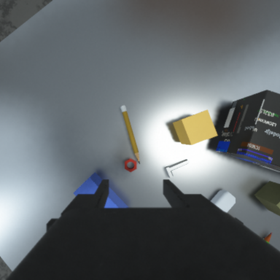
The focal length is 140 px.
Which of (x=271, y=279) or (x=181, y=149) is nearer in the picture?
(x=271, y=279)

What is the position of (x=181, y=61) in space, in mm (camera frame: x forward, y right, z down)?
(239, 68, -131)

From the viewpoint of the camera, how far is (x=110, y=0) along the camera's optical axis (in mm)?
227

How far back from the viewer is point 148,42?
0.767 ft

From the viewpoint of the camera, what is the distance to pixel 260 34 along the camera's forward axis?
251 mm

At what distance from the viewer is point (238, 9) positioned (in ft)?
0.81

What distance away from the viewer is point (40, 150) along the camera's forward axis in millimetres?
220

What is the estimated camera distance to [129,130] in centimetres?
22.5

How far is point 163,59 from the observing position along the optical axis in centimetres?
23.6

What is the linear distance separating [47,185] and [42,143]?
71mm

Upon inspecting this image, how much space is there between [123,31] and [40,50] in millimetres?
142

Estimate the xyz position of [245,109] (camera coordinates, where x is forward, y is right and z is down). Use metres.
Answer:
(0.214, 0.149, -0.044)

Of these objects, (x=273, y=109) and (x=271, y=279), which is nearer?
(x=271, y=279)

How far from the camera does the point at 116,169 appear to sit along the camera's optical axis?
23.2 centimetres

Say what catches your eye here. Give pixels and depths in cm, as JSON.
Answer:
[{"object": "hex key", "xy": [175, 166], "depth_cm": 23.2}, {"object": "plug", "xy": [224, 200], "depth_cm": 23.1}, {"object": "pencil", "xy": [129, 132], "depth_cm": 22.5}, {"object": "box", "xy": [272, 133], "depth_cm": 19.1}, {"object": "block", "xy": [195, 128], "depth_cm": 20.2}, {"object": "nut", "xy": [129, 168], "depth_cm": 22.7}]

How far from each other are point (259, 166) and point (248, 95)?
0.12 metres

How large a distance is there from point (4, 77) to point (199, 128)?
1.060 ft
